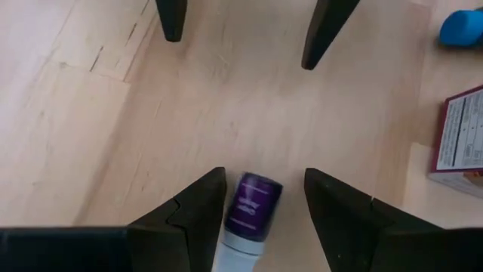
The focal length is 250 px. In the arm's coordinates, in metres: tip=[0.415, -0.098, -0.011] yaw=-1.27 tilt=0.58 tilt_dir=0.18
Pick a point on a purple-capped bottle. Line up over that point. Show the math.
Purple-capped bottle: at (253, 208)
Going straight down, the gripper lands at: (266, 180)
Error right in the picture ≈ -0.008 m
Error up in the picture ≈ -0.011 m
Picture right, in the arm's axes = (cos(yaw), sin(yaw)) = (cos(-1.27), sin(-1.27)) = (0.296, -0.955)
Picture up, in the arm's axes = (-sin(yaw), cos(yaw)) = (0.955, 0.296)
Move = error right × picture right + error up × picture up = -0.008 × (0.296, -0.955) + (-0.011) × (0.955, 0.296) = (-0.013, 0.004) m
New position = tip + move = (0.415, -0.098) + (-0.013, 0.004) = (0.402, -0.094) m
Distance to move = √((-0.013)² + 0.004²) = 0.014 m
Lined up before moving (within 0.02 m)? 0.014 < 0.02, so yes
